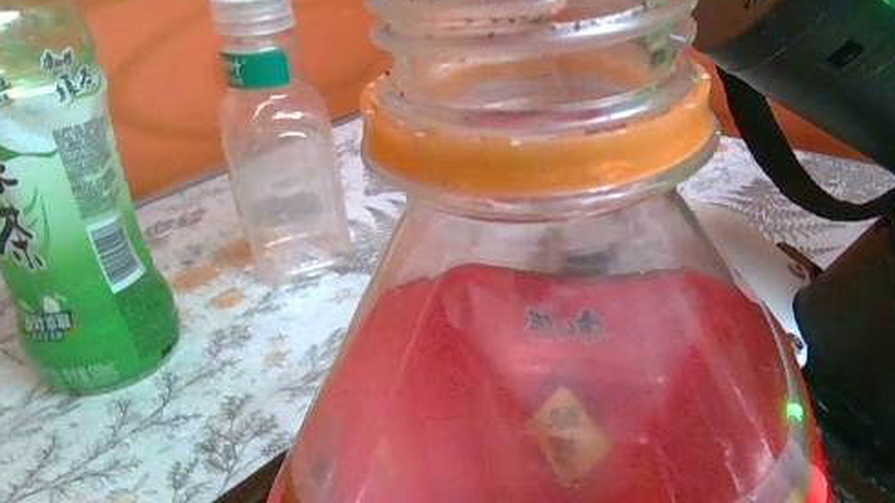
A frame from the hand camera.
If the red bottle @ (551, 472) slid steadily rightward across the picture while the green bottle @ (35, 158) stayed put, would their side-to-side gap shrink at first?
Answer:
No.
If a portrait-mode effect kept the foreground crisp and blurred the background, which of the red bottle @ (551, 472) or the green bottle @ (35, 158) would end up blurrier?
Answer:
The green bottle.
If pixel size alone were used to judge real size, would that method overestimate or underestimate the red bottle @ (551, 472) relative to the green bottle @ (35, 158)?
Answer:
Overestimate.
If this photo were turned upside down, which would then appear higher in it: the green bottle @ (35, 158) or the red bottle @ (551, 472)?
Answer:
The red bottle.
